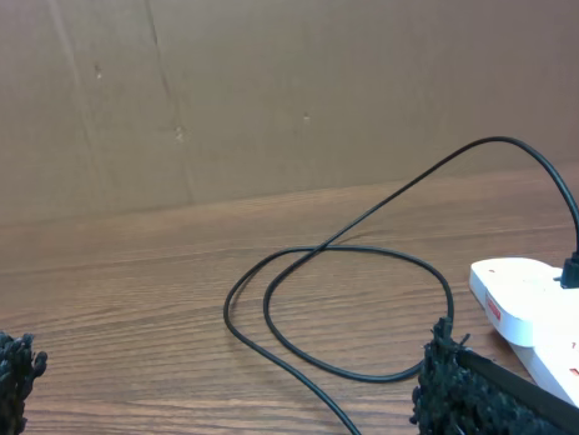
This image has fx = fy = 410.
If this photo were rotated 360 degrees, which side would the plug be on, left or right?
right
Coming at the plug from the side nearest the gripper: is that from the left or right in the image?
left
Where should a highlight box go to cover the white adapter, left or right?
right
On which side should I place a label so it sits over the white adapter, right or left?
right
